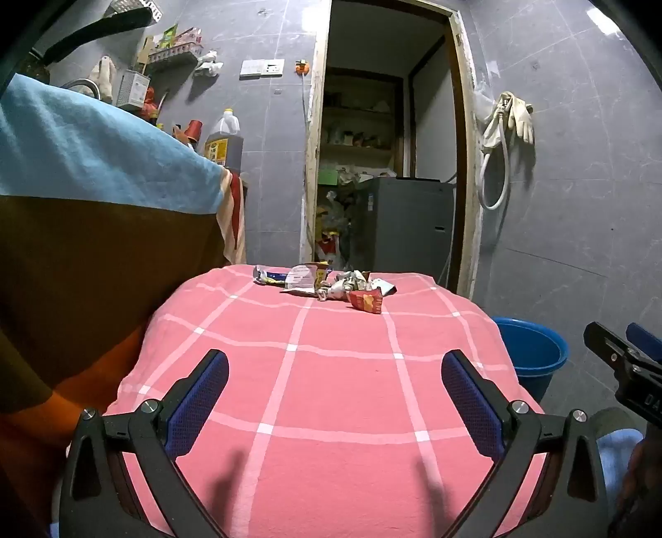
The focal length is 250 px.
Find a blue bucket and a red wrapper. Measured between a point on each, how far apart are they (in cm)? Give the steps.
Blue bucket: pixel (536, 350), depth ≈ 43.8 cm
Red wrapper: pixel (368, 301), depth ≈ 33.5 cm
Difference across the image ≈ 45.7 cm
Depth difference = 43.8 - 33.5 = 10.3 cm
Straight-line distance = √(difference across the image² + depth difference²) = √(45.7² + 10.3²) = 46.8 cm
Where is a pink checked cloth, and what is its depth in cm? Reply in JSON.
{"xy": [334, 430], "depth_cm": 14.9}
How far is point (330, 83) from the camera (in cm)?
185.8
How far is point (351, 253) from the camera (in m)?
1.753
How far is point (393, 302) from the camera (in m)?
0.385
